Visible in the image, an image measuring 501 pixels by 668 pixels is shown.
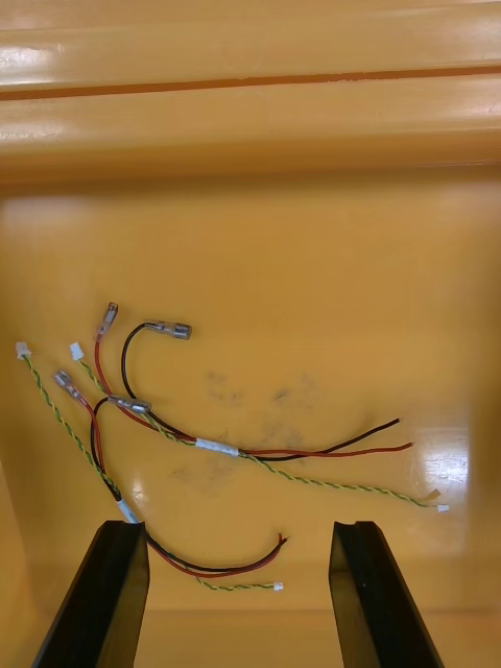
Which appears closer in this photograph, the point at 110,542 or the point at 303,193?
the point at 110,542

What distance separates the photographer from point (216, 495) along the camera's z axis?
0.776 feet

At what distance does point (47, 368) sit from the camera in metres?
0.21

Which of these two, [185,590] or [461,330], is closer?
[461,330]

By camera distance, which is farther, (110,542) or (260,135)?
(260,135)

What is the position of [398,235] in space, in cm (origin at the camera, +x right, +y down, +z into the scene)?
(7.3, -4.6, 19.2)

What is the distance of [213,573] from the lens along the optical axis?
0.25 m

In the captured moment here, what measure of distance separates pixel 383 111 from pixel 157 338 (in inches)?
5.52

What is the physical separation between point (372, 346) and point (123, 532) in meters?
0.15

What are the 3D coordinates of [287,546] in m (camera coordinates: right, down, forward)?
(0.028, 0.128, 0.247)

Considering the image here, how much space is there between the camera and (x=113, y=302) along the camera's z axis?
0.20 m

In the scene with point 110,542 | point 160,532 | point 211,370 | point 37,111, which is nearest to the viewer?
point 110,542

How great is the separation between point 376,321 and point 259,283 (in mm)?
61

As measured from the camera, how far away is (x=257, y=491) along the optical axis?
0.23 m

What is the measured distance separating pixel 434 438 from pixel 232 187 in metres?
0.17

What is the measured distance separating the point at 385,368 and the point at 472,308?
0.05 metres

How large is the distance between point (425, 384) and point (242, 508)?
12.4 centimetres

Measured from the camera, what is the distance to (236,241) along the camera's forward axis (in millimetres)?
193

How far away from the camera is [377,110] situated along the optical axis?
11.7 centimetres

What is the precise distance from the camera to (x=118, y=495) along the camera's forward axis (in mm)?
232

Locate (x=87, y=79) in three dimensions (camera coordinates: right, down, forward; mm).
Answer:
(-44, -73, 117)

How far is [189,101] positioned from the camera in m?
0.12

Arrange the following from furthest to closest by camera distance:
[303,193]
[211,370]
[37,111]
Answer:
1. [211,370]
2. [303,193]
3. [37,111]
